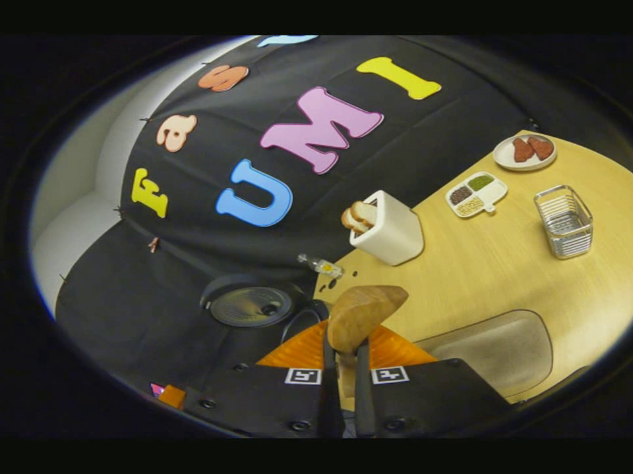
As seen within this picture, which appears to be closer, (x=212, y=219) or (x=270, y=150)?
(x=270, y=150)

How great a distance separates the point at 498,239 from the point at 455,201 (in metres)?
0.183

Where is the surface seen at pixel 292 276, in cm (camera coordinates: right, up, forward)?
(-13.2, -23.5, 105.1)

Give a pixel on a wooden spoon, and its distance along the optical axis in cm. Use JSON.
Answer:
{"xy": [361, 311], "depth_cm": 9.7}

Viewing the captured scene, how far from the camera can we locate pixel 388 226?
42.5 centimetres

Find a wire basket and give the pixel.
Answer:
[564, 221]

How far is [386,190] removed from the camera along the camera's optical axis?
652mm

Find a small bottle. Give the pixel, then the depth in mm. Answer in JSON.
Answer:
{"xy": [321, 264], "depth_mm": 743}

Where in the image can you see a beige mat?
[494,348]

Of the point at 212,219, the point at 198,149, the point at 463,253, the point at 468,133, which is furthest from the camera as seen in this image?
the point at 212,219

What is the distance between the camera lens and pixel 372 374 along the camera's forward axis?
0.060 meters

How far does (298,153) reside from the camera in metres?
0.596

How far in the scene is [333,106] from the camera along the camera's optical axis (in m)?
0.465

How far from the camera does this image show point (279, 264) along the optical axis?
3.160 feet

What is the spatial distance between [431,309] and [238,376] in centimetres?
36.3

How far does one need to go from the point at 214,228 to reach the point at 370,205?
723mm

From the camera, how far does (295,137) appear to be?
0.554m

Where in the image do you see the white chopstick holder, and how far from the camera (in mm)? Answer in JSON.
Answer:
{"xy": [388, 230], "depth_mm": 426}

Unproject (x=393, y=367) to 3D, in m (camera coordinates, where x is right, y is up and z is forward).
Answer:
(0.032, -0.064, 0.064)

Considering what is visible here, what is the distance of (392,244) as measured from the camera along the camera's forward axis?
441 millimetres

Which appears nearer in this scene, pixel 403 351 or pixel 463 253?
pixel 403 351

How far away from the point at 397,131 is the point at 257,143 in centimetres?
45.2
